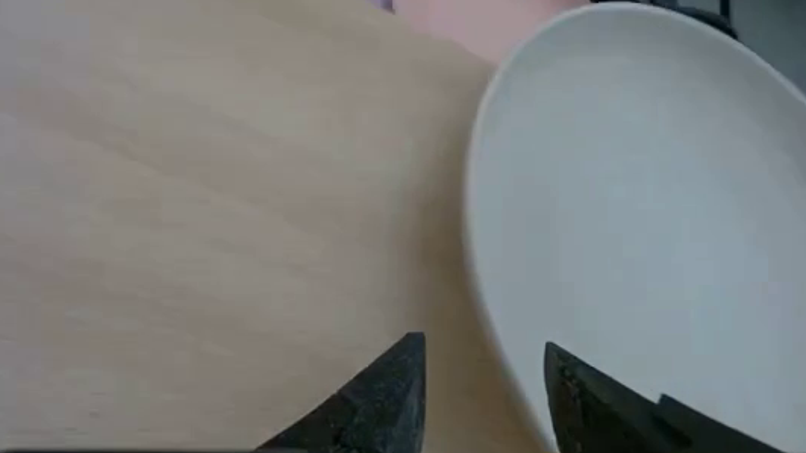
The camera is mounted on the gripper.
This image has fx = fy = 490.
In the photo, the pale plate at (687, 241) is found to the right of the gripper.
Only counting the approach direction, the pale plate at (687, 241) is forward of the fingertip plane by 9 centimetres.
